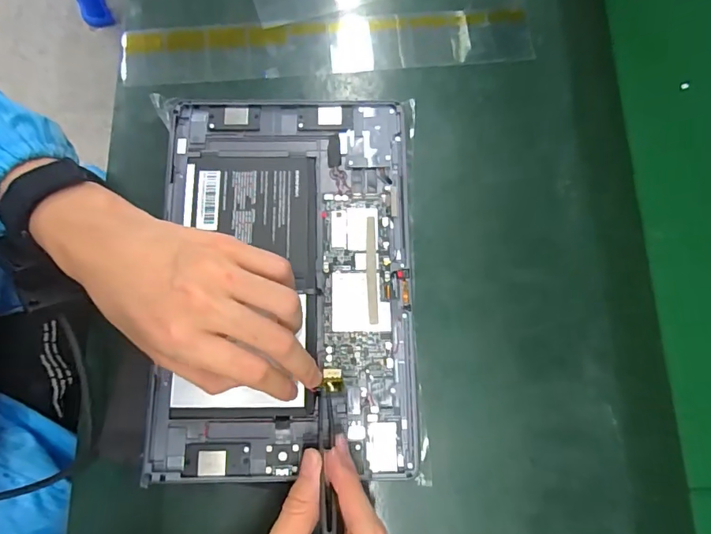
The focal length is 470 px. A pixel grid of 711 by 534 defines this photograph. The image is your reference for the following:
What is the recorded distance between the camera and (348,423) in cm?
29.3

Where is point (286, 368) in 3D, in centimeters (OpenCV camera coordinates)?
(-3.7, 5.5, 25.3)

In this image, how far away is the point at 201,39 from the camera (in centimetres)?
36.5

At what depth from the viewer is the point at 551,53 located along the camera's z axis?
1.219ft

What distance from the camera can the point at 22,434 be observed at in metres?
0.39

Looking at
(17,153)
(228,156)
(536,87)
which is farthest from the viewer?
(536,87)

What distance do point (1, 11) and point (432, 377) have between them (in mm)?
1620

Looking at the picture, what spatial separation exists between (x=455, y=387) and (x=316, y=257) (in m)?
0.13

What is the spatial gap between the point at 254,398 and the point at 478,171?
0.727ft

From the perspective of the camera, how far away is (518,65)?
0.37m

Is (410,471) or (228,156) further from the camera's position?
(228,156)

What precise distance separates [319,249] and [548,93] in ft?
0.70

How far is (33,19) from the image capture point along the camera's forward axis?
1267 mm

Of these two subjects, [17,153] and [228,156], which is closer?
[17,153]

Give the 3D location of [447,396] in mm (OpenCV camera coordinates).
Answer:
(61, 87, 314)

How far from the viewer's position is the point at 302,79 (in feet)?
1.20

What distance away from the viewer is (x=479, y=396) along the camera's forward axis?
1.030 ft

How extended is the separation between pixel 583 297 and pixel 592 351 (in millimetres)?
37

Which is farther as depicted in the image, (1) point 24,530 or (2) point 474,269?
(1) point 24,530

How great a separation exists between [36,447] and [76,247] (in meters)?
0.25

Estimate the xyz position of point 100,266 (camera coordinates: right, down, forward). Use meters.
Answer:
(-0.142, 0.000, 0.255)

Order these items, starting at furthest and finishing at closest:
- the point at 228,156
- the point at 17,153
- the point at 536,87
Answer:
the point at 536,87 > the point at 228,156 > the point at 17,153

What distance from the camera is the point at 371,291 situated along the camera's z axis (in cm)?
31.2
